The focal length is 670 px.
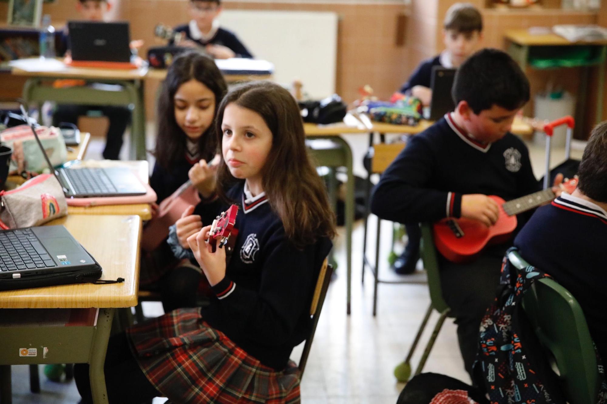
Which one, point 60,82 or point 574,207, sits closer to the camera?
point 574,207

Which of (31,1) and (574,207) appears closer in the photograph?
(574,207)

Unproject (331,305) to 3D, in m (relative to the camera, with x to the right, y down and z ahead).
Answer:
(0.12, 0.44, 2.83)

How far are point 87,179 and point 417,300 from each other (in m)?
1.61

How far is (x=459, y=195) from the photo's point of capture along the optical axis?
1921mm

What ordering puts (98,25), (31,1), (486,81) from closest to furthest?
(486,81)
(98,25)
(31,1)

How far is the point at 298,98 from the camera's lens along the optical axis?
2953mm

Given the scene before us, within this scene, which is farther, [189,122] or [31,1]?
[31,1]

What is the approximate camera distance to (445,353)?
2.48m

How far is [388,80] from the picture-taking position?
6172mm

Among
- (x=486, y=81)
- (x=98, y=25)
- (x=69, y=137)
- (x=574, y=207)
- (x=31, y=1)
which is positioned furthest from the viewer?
(x=31, y=1)

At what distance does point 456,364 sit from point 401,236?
1223mm

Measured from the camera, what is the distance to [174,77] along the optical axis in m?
2.05

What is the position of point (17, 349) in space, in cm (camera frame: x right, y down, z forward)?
(-54, 28, 126)

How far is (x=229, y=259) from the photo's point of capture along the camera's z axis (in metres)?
1.49

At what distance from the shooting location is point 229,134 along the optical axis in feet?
4.88

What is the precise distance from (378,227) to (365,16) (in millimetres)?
3758

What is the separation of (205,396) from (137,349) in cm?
20

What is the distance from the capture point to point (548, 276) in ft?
4.63

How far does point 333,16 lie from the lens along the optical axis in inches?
229

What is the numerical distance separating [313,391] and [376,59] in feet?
14.5

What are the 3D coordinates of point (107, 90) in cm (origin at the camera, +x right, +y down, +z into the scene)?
(-105, -60, 361)

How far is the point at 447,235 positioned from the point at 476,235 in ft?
0.28
